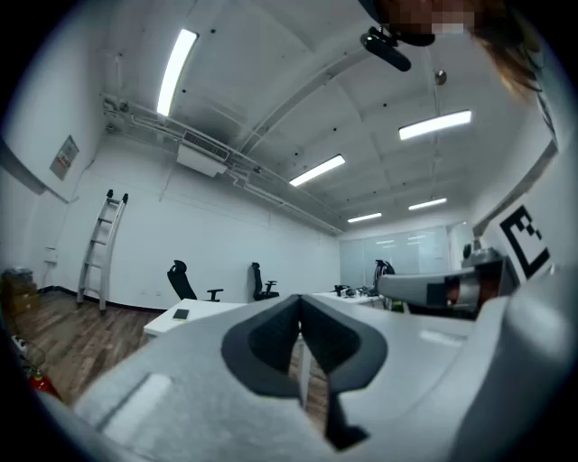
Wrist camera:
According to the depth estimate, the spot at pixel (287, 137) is 7.9 ft from the camera.
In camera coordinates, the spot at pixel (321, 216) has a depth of 16.2 ft.
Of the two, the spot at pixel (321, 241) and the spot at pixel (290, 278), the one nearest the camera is the spot at pixel (290, 278).
